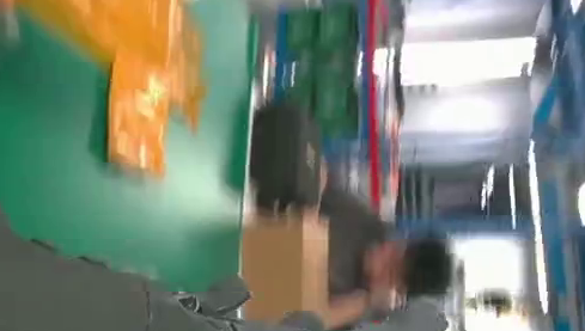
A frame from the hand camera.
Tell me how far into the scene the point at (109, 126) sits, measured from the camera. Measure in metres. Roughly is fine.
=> 0.58 m
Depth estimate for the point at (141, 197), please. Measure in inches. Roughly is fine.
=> 26 in
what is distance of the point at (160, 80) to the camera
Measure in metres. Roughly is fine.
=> 0.69 m
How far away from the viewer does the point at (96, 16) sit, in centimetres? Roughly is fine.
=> 55 cm
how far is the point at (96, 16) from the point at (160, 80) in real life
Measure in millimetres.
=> 154 mm
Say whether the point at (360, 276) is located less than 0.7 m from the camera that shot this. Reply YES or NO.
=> NO
